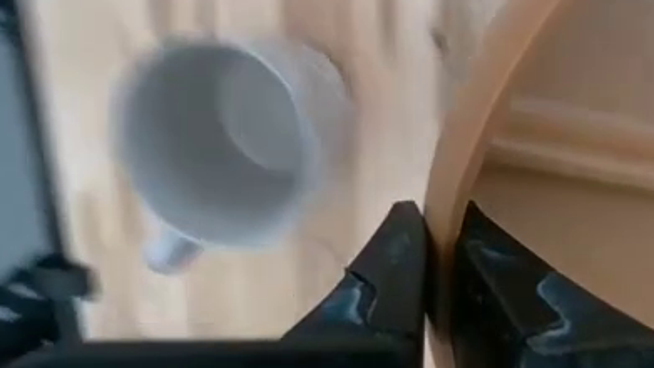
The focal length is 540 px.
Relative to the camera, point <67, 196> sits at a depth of 42.5 centimetres.
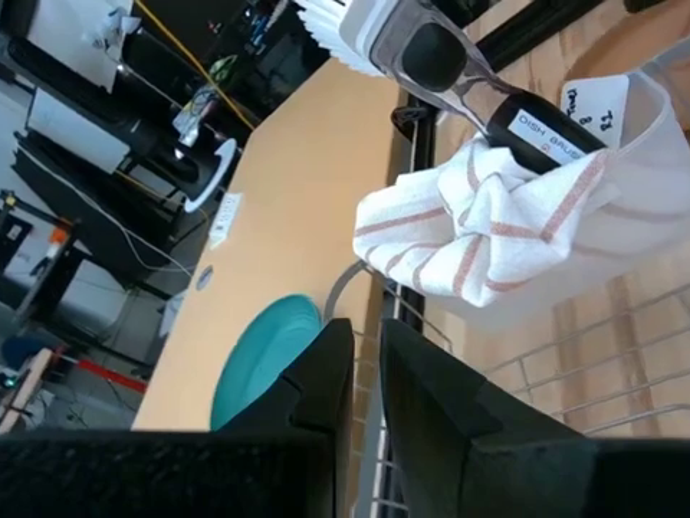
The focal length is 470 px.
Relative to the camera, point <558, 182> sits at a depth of 25.3 centimetres.
